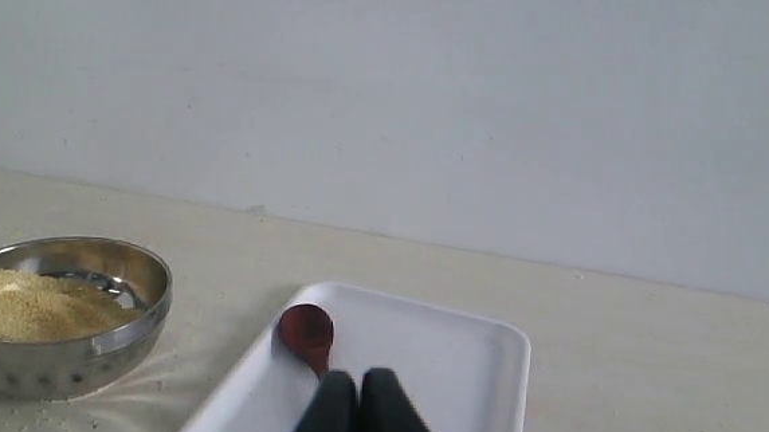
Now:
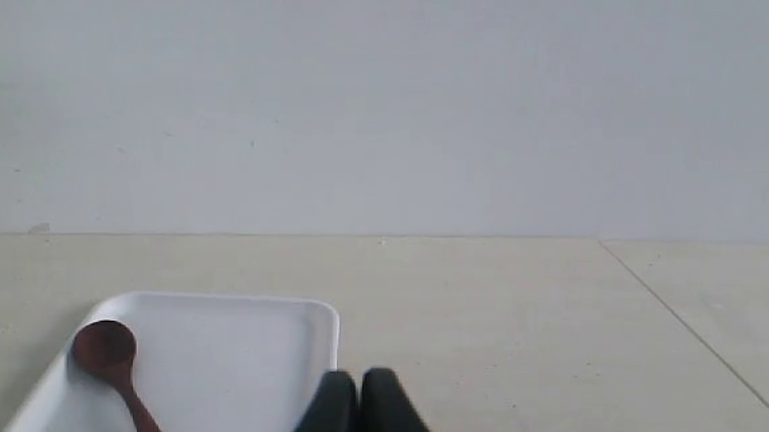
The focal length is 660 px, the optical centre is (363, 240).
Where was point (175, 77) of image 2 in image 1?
[402, 84]
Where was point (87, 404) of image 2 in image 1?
[287, 379]
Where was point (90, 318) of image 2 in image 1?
[295, 300]
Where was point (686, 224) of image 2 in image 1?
out of view
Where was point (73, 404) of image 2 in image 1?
[275, 377]
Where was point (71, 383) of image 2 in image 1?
[275, 357]
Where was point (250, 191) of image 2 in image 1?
[452, 203]
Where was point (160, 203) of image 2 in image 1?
[365, 202]
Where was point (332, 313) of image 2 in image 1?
[524, 341]
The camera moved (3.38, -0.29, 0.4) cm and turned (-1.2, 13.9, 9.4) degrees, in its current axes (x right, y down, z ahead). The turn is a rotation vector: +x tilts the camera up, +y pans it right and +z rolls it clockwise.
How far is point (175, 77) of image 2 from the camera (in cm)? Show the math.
Match in image 1: (402, 84)
Lens distortion: small
Corrected for the turn = (402, 84) rotated by (1.2, -13.9, -9.4) degrees = (213, 75)
Shift in x = 213 - 175 = 38 px
Pixels from centre = 213 - 363 = -150 px
Depth = (focal length × move right - pixels from centre × move ahead) / shift = (660 × 3.38 - (-150) × 0.4) / 38 = (2230.8 - (-60)) / 38 = 2290.8 / 38 = 60.3 cm
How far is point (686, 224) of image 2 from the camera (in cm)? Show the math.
Match in image 1: out of view, so can't triangulate
Estimated depth ≈ 73.0 cm
